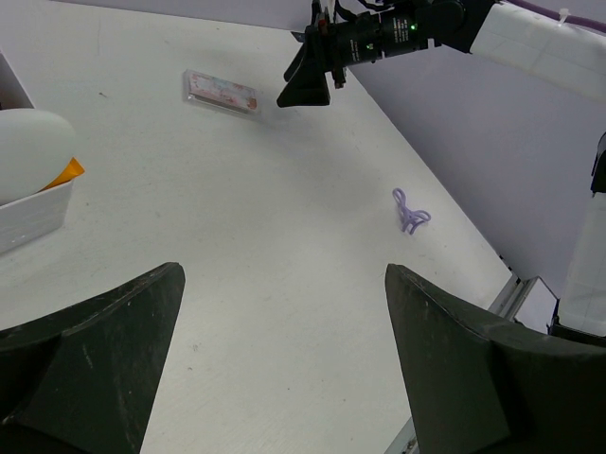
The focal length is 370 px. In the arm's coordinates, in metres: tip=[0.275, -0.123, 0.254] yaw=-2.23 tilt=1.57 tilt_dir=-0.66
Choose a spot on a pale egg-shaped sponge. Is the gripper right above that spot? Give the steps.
Pale egg-shaped sponge: at (28, 152)
Where the gripper would land: (150, 405)
Offset right in the picture ≈ -0.142 m
Offset up in the picture ≈ 0.126 m
Picture right, in the arm's axes = (cos(yaw), sin(yaw)) = (cos(-2.23), sin(-2.23)) = (-0.612, -0.790)
Picture up, in the arm's axes = (-sin(yaw), cos(yaw)) = (0.790, -0.612)
Move = offset right × picture right + offset up × picture up = -0.142 × (-0.612, -0.790) + 0.126 × (0.790, -0.612) = (0.186, 0.035) m
Target = tip + move = (0.275, -0.123) + (0.186, 0.035) = (0.461, -0.088) m
Length of the move = √(0.186² + 0.035²) = 0.189 m
Lined up (within 0.02 m)? 0.189 ≥ 0.02, so no
